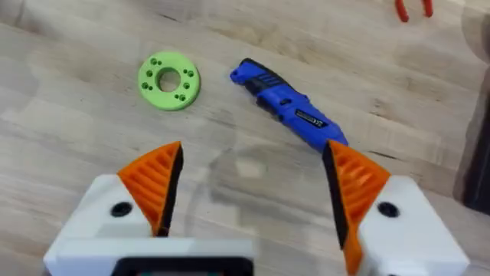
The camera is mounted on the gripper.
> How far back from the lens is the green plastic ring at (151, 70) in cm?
around 41.4 centimeters
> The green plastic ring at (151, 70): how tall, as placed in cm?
around 2.2 centimeters
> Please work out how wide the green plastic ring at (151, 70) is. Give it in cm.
around 8.8 centimeters
